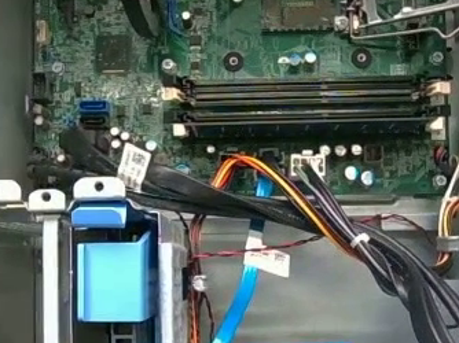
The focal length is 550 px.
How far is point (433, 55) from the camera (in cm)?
31.3
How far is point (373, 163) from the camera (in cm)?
31.4
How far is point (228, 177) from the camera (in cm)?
28.2
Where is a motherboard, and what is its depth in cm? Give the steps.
Pixel: (197, 45)
Edge pixels: (36, 57), (447, 57)
Apparent size = 447 - 36 = 411 px
Actual size ≈ 24.1 cm
Depth = focal length × actual size / apparent size = 550 × 24.1 / 411 = 32.3 cm
